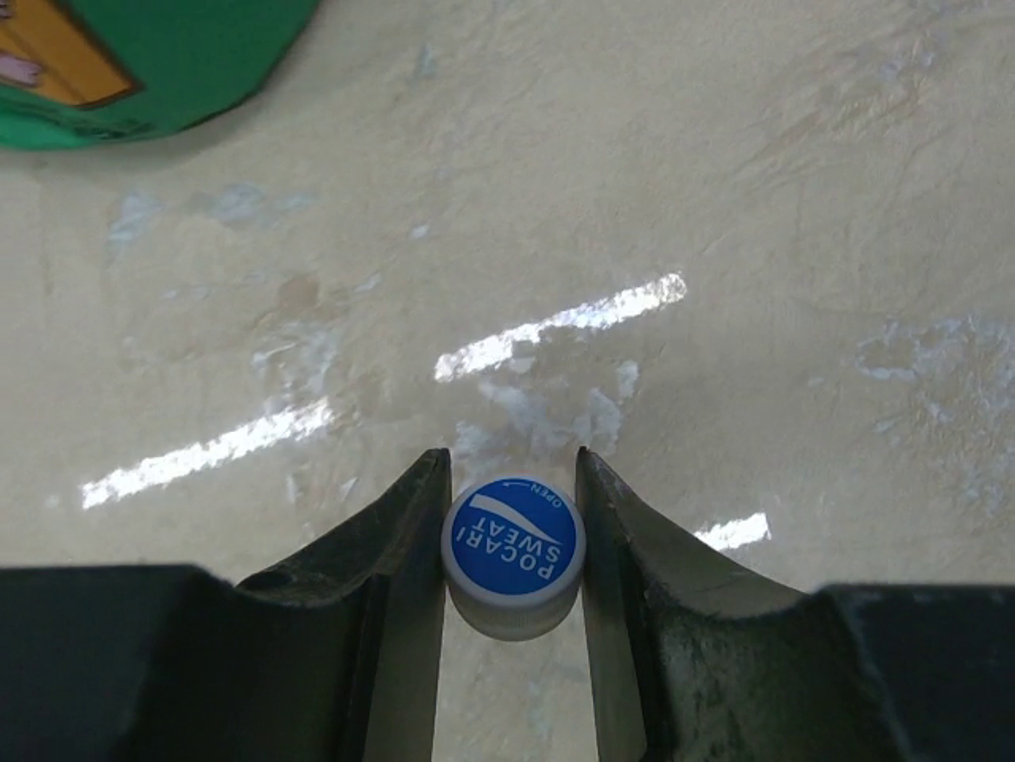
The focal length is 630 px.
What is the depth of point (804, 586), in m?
0.194
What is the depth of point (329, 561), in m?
0.084
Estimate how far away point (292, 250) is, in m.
0.199
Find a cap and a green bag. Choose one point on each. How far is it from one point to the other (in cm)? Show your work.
Cap: at (513, 538), depth ≈ 11.1 cm
Green bag: at (92, 70), depth ≈ 14.9 cm
Offset in the image plane ≈ 14.6 cm
Depth offset = 14.9 - 11.1 = 3.8 cm
Total distance = √(offset in the image plane² + depth offset²) = √(14.6² + 3.8²) = 15.1 cm
